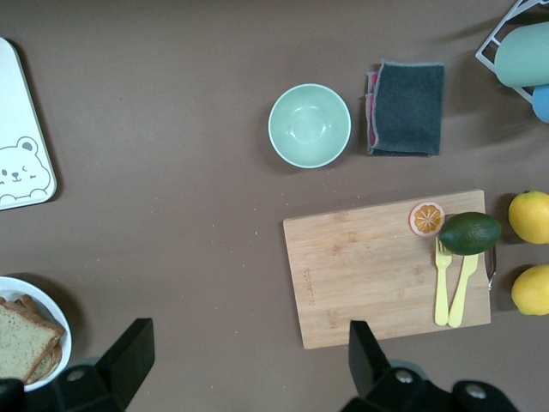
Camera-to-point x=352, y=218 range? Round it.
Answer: 55 cm
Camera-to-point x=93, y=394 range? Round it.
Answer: 10 cm
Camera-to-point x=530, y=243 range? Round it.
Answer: 56 cm
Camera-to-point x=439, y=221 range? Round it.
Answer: 54 cm
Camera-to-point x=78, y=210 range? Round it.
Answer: 57 cm
